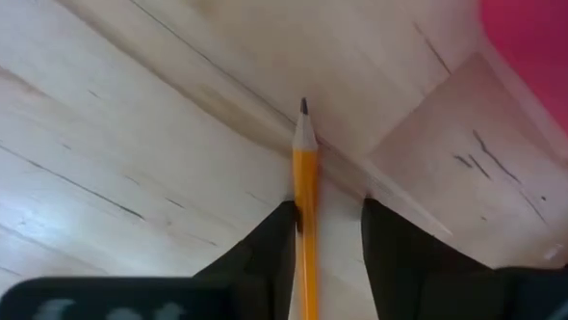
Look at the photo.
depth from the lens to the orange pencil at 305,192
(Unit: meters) 0.104m.
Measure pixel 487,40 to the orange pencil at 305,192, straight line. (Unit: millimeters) 70mm.
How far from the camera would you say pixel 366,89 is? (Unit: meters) 0.092m.
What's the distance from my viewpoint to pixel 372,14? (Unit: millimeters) 82mm.
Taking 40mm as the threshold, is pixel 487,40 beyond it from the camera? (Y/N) Y.
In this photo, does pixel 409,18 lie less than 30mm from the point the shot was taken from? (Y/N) N.
